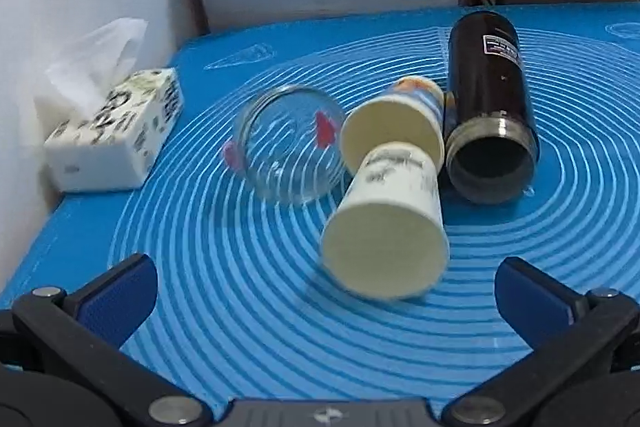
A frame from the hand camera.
The distance from the camera to the white paper cup @ [390, 217] comes out to 26.4 cm.
The black flask @ [489, 107] is approximately 5.7 cm in width.
distance from the black flask @ [489, 107] to the tissue box @ [116, 127] is roughly 29.1 cm
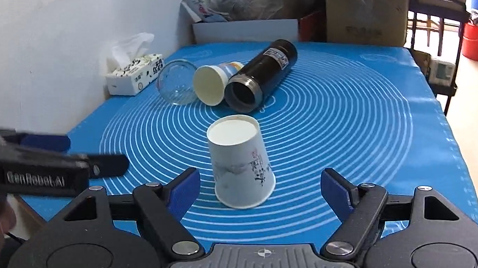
The distance from the camera to the blue mat @ [353, 112] comes out to 40.0 cm.
The white paper cup @ [240, 163] is approximately 5.8 cm in width.
distance from the blue mat @ [353, 112] to the white paper cup @ [240, 163] is roughly 23.4 cm
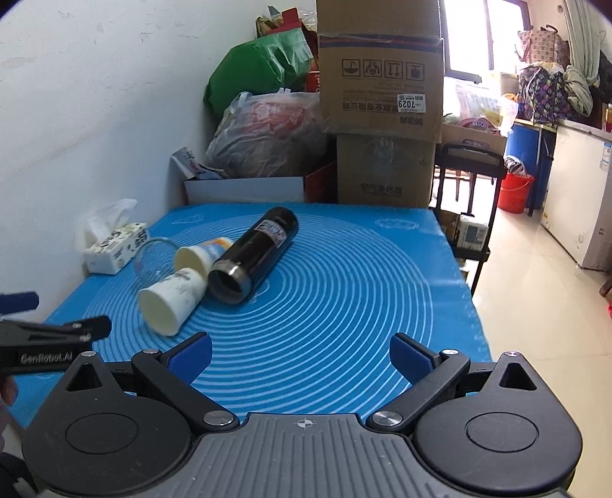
The distance from the camera to the black flask @ [254, 254] comes out to 39.2 cm.
